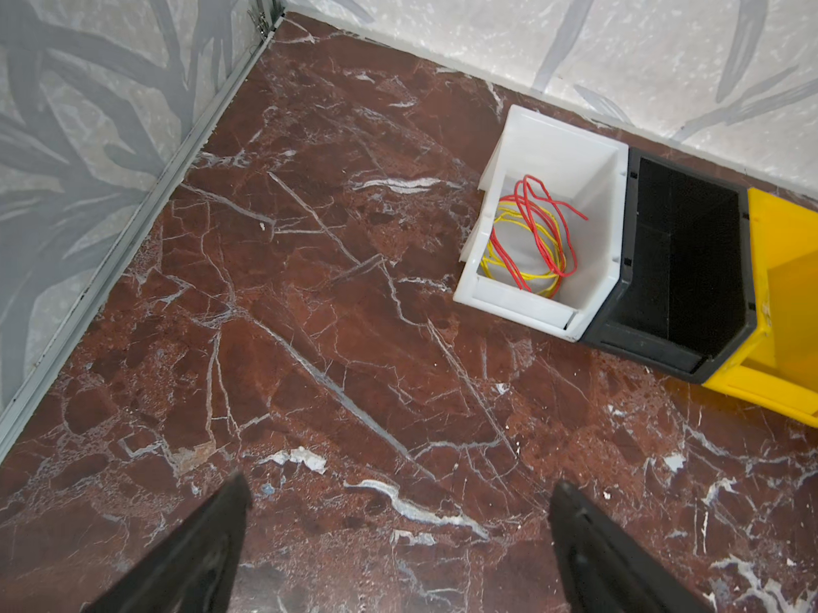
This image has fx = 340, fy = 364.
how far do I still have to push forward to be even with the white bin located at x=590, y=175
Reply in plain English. Depth-wise, along the approach, the white bin located at x=590, y=175 lies in front of the fingers by 0.318 metres.
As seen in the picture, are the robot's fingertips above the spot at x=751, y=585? Yes.
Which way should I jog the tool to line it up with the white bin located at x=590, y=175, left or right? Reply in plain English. To center on the white bin located at x=590, y=175, the arm must translate right.
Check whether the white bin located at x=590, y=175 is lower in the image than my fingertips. No.
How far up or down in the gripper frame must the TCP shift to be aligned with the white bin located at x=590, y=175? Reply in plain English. The up/down offset of the white bin located at x=590, y=175 from the tool axis, in the gripper frame, is 0.040 metres up.
